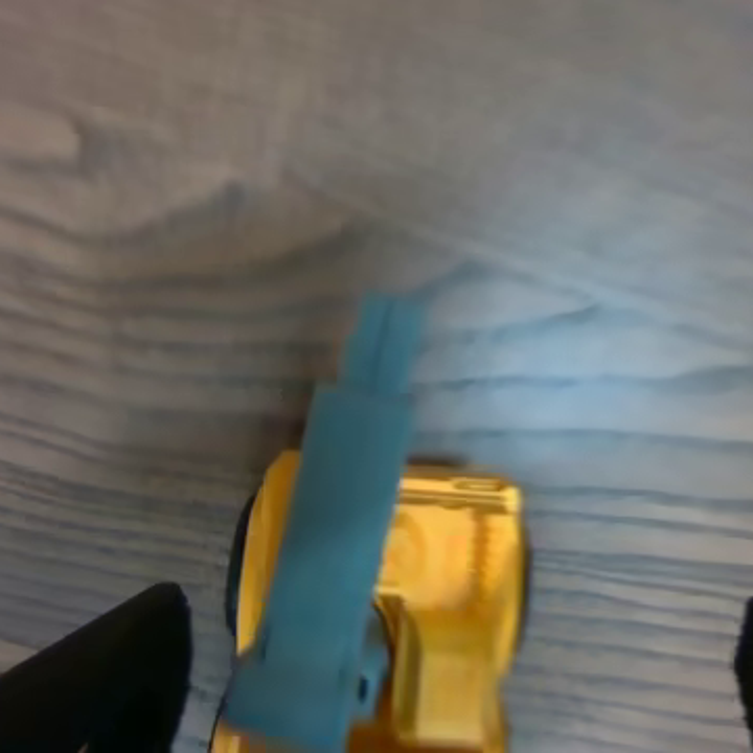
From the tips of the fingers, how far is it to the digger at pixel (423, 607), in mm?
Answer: 21mm
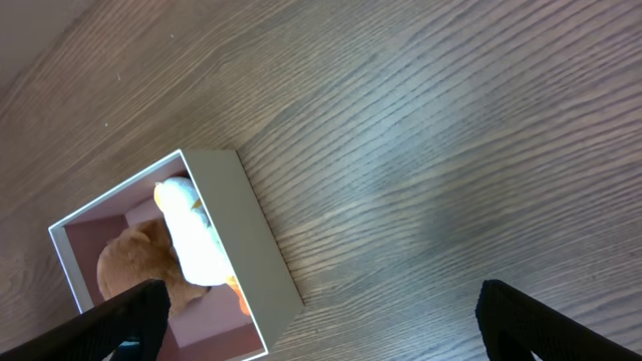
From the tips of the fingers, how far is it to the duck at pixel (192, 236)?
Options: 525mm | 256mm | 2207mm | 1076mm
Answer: 256mm
